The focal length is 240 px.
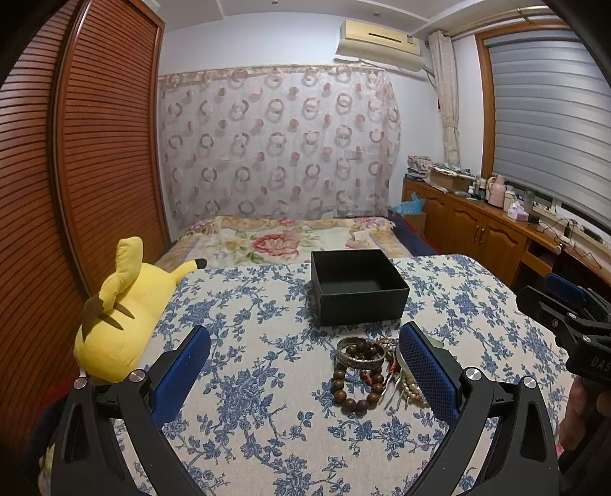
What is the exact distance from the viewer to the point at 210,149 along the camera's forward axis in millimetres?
1846

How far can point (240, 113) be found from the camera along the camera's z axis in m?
1.74

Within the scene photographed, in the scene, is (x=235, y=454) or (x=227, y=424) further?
(x=227, y=424)

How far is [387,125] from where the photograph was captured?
75.29 inches

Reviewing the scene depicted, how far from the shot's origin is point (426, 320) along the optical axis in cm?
32.3

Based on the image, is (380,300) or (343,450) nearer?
(343,450)

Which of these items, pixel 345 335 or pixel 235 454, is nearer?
pixel 235 454

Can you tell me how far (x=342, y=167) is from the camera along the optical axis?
2.09 meters

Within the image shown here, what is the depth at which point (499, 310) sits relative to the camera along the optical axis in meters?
0.32

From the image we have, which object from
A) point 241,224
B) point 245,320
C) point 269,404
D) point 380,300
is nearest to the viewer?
point 269,404

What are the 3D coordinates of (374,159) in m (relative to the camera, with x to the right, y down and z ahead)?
(0.668, -0.970, 2.060)

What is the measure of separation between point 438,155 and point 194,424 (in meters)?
2.69

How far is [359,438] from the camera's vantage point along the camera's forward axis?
17.5cm

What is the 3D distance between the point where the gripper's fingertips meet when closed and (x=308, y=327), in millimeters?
200

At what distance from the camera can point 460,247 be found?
1.48 meters

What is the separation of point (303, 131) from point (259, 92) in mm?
558

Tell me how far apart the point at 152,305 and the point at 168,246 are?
0.85 metres

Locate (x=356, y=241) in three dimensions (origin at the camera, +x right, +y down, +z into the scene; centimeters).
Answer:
(28.5, -10.4, 129.0)

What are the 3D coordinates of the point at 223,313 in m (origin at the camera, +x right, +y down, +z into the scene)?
(-0.127, 0.083, 0.345)

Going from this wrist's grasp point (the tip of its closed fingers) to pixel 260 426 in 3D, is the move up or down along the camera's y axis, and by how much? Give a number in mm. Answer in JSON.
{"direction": "down", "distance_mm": 132}

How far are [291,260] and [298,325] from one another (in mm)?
769

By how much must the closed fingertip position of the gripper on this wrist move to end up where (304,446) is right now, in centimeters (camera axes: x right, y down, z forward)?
(0.0, 14.1, 4.0)

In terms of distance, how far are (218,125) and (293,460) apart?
7.420ft

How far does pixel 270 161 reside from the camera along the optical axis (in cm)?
199.1

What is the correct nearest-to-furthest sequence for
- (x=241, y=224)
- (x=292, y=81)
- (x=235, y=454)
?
(x=235, y=454) < (x=241, y=224) < (x=292, y=81)

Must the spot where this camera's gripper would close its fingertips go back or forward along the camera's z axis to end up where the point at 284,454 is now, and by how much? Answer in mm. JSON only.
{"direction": "forward", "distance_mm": 32}

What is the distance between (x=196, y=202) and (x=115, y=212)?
140.4cm
